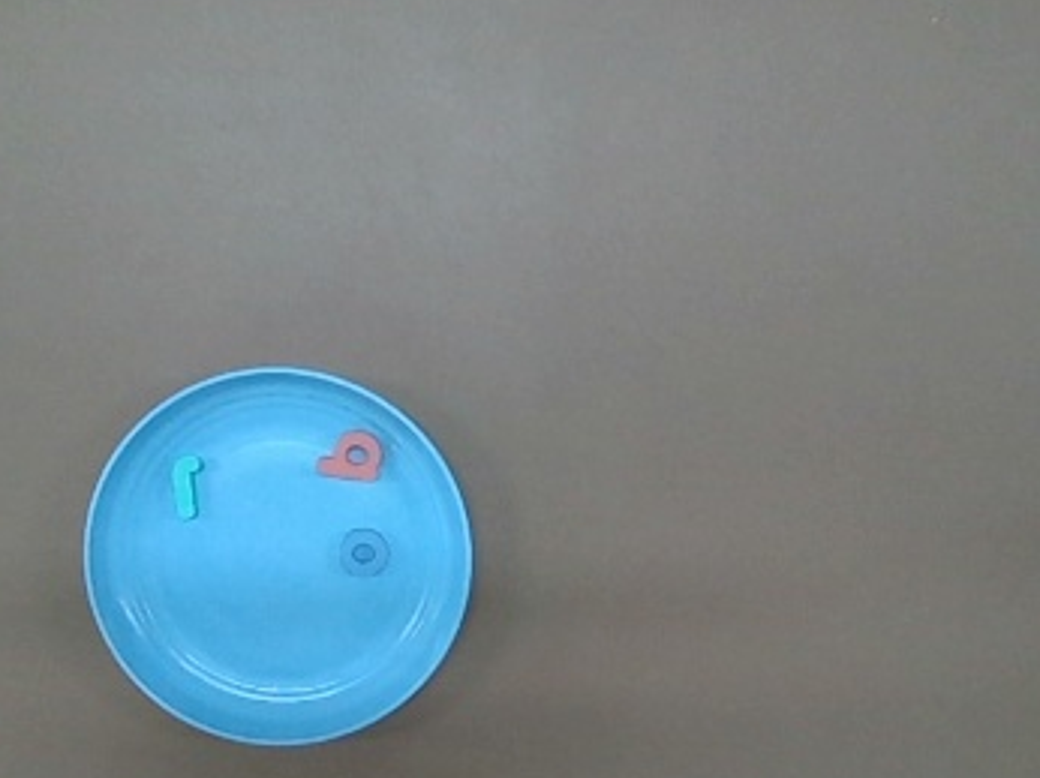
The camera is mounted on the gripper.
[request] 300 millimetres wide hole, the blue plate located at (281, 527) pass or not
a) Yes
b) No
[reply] a
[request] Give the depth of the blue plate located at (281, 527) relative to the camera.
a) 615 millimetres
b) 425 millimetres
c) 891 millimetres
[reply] a
